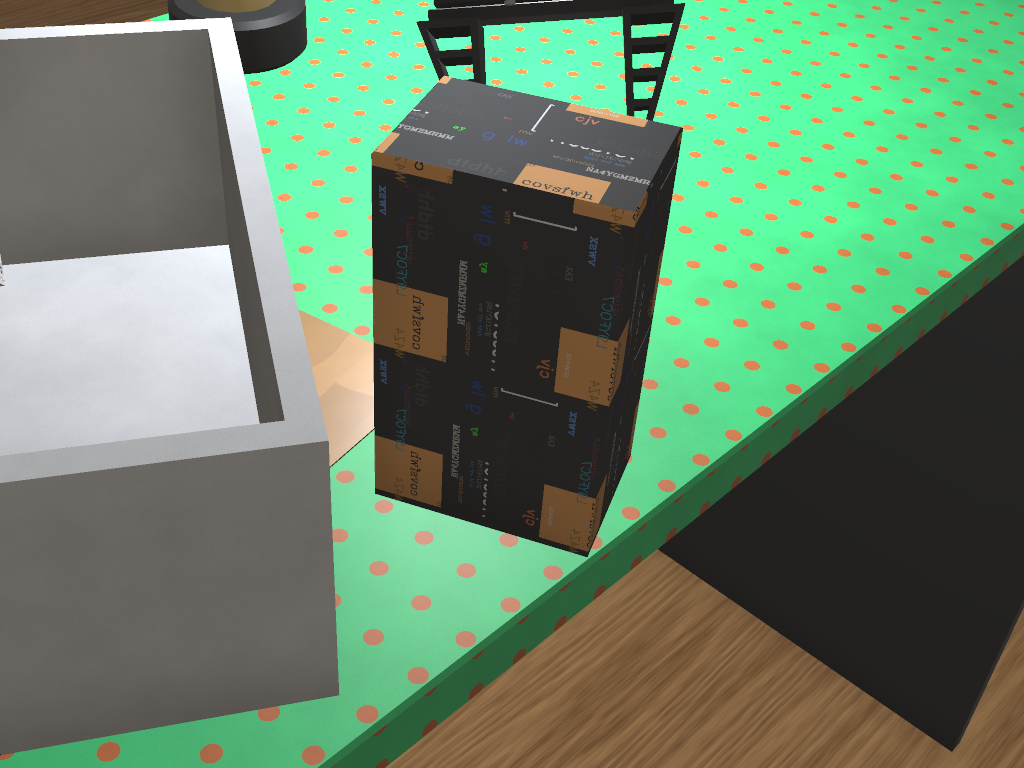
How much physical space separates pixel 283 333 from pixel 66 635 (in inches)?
4.52

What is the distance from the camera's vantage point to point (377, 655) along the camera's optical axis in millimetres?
462

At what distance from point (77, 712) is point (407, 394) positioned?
0.527ft

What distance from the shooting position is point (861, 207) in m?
0.73

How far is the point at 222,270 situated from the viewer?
25.12 inches

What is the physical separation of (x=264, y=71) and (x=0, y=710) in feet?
1.67

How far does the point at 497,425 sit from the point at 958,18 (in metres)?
0.65

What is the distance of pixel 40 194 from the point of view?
2.007ft

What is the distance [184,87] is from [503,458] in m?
0.25

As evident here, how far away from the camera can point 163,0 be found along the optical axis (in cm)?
309.3

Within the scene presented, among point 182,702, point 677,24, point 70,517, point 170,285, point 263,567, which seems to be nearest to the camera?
point 70,517

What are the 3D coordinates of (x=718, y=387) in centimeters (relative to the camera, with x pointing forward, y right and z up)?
(59.4, 9.6, -0.2)

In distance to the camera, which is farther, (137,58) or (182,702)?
(137,58)

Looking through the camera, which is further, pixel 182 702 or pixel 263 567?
pixel 182 702

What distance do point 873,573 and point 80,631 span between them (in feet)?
4.11

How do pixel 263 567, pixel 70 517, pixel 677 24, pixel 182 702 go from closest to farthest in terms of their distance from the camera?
pixel 70 517, pixel 263 567, pixel 182 702, pixel 677 24

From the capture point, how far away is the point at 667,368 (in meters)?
0.60

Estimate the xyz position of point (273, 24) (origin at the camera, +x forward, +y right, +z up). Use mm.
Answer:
(798, -149, 225)

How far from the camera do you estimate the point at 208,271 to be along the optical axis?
2.088 feet

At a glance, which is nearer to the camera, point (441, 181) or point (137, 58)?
point (441, 181)

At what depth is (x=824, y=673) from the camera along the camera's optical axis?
1622 mm

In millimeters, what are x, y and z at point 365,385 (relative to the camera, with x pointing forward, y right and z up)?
(578, -66, -1)

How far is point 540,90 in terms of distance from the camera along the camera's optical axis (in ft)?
2.69
